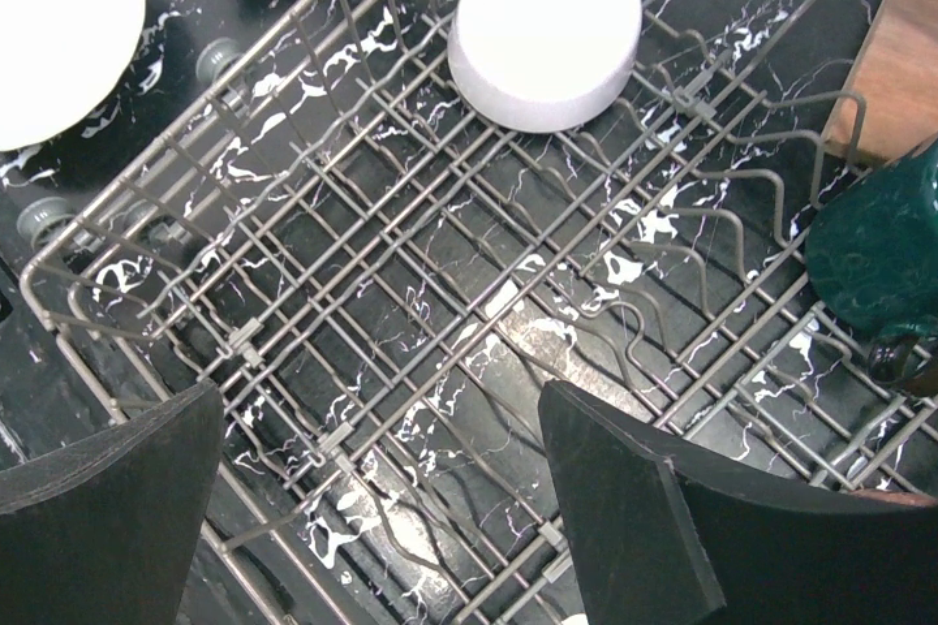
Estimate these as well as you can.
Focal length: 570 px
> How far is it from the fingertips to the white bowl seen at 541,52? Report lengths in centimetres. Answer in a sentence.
The Euclidean distance from the gripper fingertips to the white bowl seen at 541,52 is 22.6 centimetres.
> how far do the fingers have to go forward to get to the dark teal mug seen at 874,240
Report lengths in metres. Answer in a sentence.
The along-axis distance from the fingertips to the dark teal mug seen at 874,240 works out to 0.104 metres.
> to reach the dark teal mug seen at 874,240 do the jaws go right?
Yes
